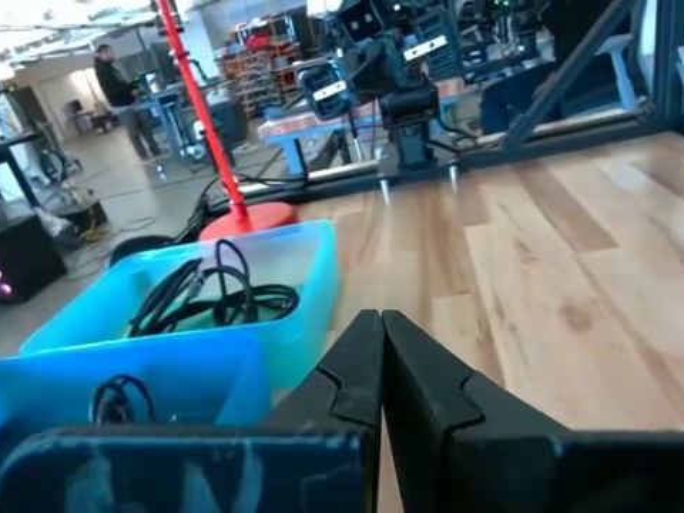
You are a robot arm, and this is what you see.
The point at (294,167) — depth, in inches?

Close to 72.0 inches.

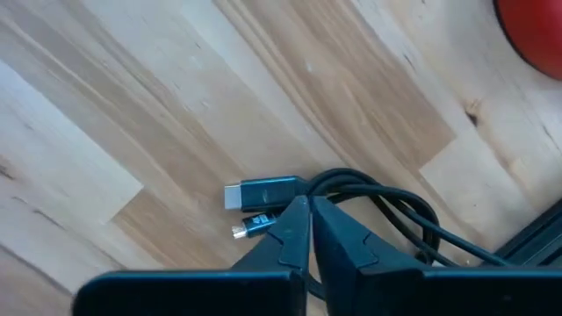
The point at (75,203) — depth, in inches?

Close to 7.1 inches.

